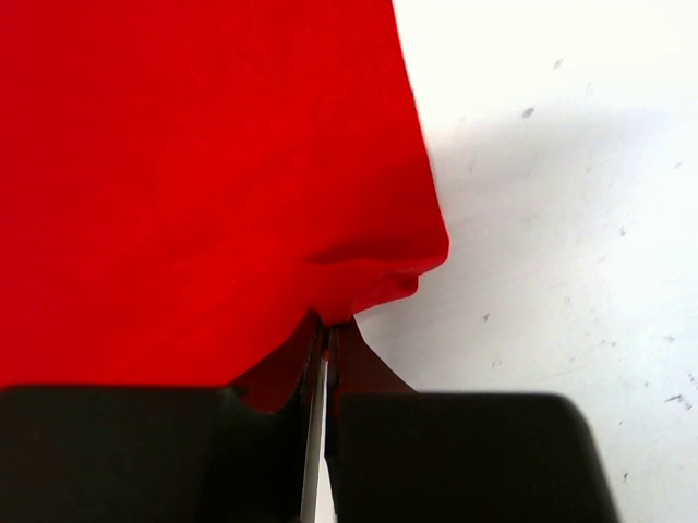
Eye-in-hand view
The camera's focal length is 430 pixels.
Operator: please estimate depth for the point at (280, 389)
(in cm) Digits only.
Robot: 7.6
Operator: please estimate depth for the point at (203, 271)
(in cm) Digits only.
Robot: 20.6
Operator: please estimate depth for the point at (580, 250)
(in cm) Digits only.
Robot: 20.5
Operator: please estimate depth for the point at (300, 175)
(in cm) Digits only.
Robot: 19.4
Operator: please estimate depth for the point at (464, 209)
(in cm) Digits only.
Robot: 20.0
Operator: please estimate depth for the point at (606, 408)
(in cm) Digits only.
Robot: 23.2
